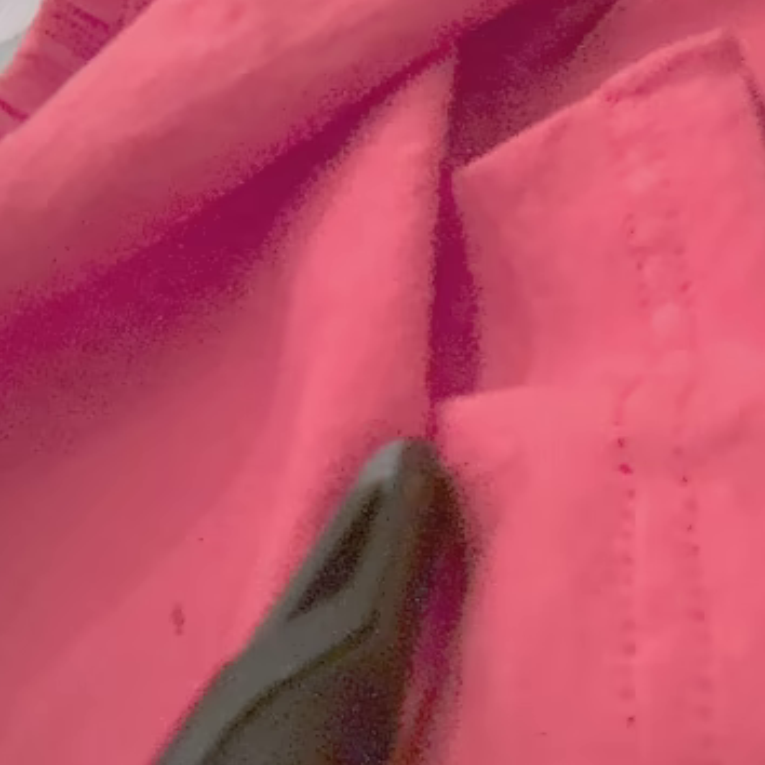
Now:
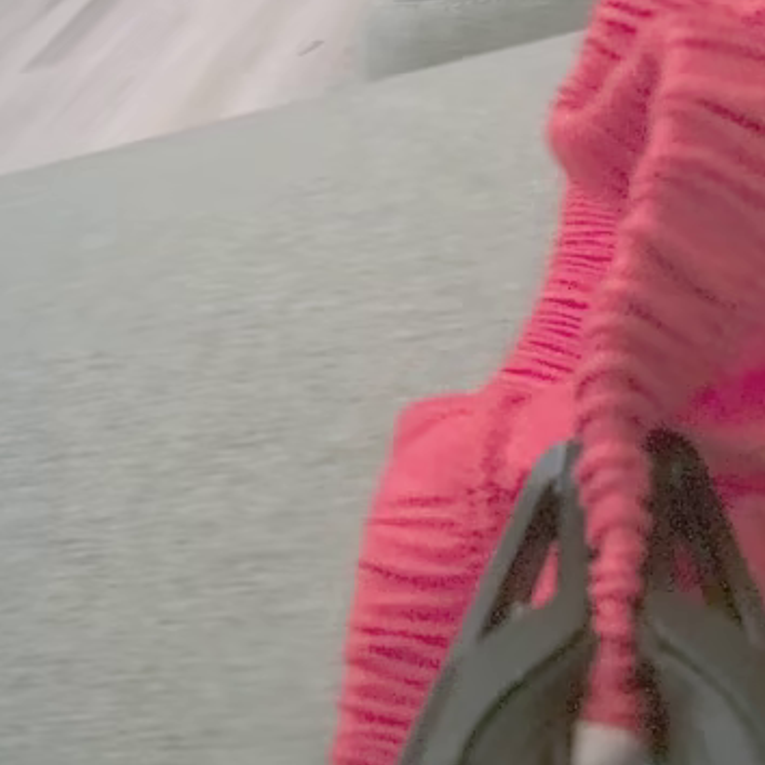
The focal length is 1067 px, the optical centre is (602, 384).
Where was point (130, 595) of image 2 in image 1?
out of view
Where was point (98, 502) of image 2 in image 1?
out of view
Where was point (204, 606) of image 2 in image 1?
out of view
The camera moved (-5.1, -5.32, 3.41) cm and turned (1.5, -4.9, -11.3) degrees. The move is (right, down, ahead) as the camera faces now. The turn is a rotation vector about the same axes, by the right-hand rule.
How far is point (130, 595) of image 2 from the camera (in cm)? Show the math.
Same point in image 1: out of view, so can't triangulate
Depth ≈ 17.9 cm
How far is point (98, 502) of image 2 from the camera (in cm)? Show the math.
Same point in image 1: out of view, so can't triangulate
Depth ≈ 19.9 cm
